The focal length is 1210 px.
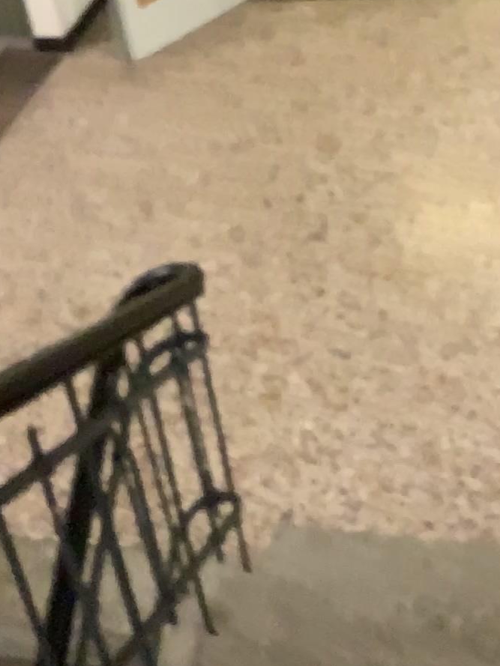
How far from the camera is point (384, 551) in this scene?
323 cm

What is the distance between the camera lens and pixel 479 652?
2654mm

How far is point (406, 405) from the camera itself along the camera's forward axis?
154 inches

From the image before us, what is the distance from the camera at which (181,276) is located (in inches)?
107

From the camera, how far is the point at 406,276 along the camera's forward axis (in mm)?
4435

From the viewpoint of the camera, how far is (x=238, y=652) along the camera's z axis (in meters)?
2.71

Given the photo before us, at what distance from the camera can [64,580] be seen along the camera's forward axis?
7.25 ft

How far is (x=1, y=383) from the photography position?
1.94 m

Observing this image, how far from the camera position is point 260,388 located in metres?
4.06
